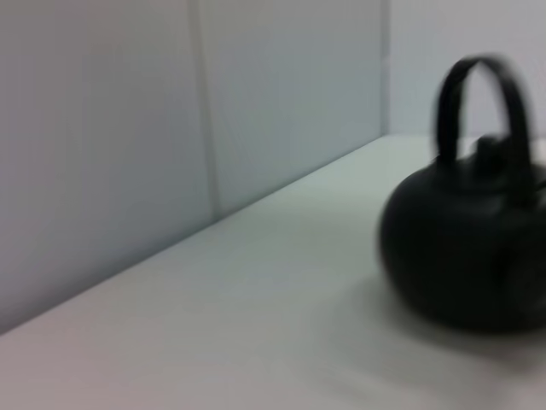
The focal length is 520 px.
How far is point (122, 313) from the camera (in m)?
0.385
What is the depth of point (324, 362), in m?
0.304
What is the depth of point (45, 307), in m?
0.411
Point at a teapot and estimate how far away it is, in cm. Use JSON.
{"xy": [469, 257], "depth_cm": 28.2}
